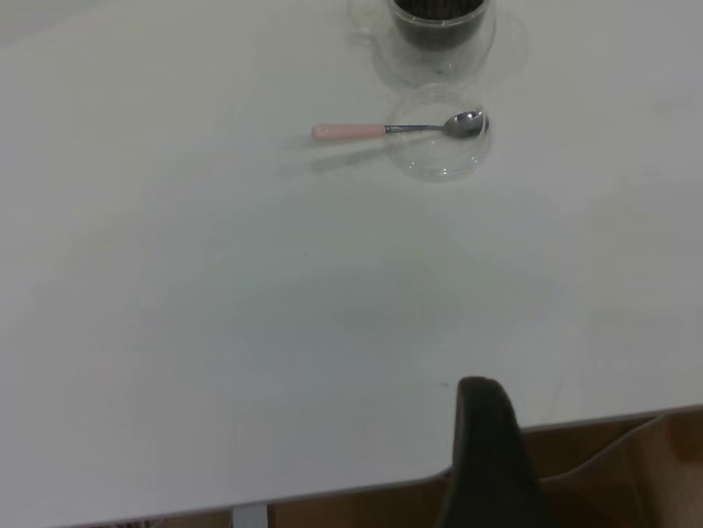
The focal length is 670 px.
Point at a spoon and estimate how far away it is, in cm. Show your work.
Pixel: (465, 125)
Edges: (314, 138), (486, 123)
Size in pixels = √((486 - 314)² + (138 - 123)²) = 173 px
True size ≈ 14.0 cm
Depth = focal length · true size / size in pixels = 670 · 14.0 / 173 = 54.2 cm
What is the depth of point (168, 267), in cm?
51.9
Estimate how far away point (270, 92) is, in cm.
58.9
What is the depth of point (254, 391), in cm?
47.1
